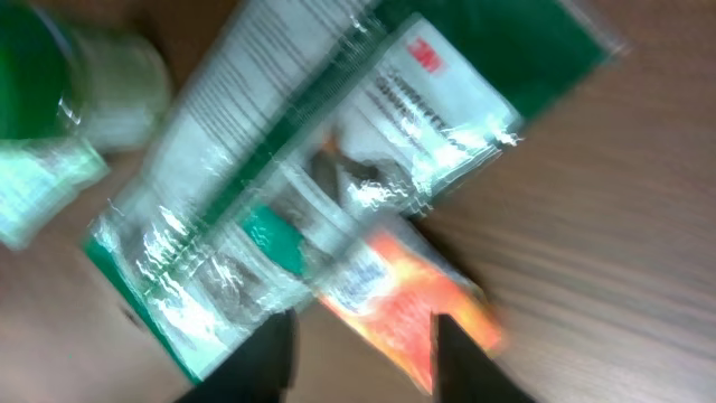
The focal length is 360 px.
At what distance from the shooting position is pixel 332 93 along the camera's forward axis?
6.74 inches

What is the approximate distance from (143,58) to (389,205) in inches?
6.17

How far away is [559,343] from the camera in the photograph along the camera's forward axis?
0.175 metres

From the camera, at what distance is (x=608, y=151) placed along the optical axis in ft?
0.500

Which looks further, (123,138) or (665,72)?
(123,138)

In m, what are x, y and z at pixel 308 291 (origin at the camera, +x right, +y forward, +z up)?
(-0.026, 0.200, -0.050)

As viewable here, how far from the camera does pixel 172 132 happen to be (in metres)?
0.214

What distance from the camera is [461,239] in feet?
0.591

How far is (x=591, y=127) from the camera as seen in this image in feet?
0.501

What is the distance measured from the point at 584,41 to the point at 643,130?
0.044 metres

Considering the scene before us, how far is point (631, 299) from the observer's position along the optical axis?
0.161 m

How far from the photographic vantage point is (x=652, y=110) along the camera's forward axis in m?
0.145

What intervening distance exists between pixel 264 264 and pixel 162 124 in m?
0.107

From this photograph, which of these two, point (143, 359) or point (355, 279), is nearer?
point (355, 279)

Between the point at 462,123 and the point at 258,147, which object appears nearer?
the point at 462,123

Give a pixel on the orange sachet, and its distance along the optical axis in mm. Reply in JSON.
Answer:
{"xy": [416, 301], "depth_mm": 168}

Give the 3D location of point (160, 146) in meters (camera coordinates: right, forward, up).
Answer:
(-0.121, 0.225, 0.034)

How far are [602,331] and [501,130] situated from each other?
10.5cm

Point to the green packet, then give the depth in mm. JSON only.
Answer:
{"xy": [335, 168], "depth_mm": 175}
